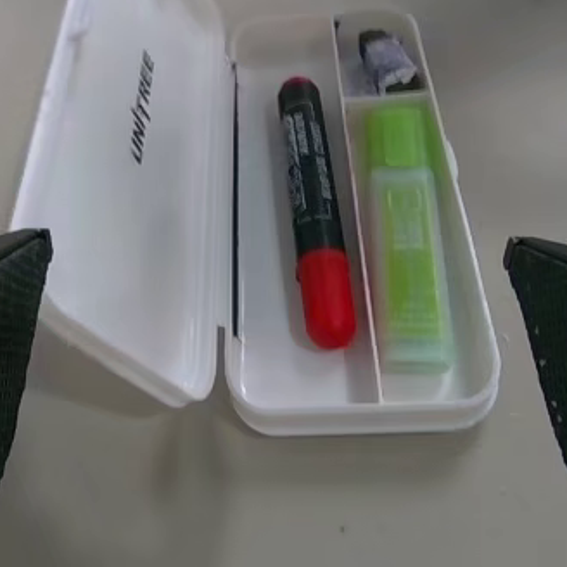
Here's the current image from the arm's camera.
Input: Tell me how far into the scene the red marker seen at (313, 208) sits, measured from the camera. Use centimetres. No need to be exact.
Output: 25 centimetres.
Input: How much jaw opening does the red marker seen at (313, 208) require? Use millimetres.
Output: 16 millimetres.
